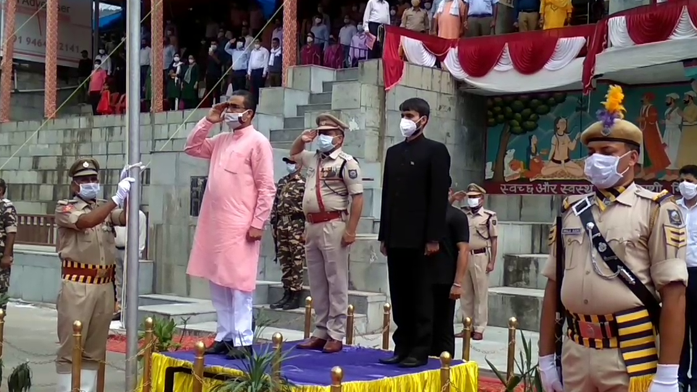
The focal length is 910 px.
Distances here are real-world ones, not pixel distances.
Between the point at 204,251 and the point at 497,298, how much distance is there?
6.57 metres

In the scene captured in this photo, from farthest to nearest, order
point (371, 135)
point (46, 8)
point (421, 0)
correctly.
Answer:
point (46, 8) > point (421, 0) > point (371, 135)

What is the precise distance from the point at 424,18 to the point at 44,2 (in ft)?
37.3

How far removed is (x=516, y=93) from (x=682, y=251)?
492 inches

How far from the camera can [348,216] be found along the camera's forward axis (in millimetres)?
6050

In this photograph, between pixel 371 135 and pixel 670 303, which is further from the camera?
pixel 371 135

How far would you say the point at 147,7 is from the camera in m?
22.2

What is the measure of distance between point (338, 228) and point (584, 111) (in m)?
10.8

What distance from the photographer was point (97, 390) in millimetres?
6473

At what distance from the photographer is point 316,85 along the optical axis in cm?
1589

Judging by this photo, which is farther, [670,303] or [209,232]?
[209,232]

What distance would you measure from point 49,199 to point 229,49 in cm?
467

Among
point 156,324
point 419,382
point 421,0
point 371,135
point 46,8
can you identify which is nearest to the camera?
point 419,382

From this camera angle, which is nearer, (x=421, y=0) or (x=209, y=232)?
(x=209, y=232)

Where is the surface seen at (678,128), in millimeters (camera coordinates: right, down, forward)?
(5324, -1093, 14721)

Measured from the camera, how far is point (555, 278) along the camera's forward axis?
3.89m

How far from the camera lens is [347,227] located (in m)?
5.89

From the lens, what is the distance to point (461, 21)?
52.8 ft

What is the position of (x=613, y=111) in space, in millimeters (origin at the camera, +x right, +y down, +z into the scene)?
(1081, -344, 3714)

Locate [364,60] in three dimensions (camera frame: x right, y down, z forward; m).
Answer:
(0.27, -2.25, 15.22)

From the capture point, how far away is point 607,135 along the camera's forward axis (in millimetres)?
3693

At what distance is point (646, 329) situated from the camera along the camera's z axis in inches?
141

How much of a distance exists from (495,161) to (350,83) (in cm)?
382
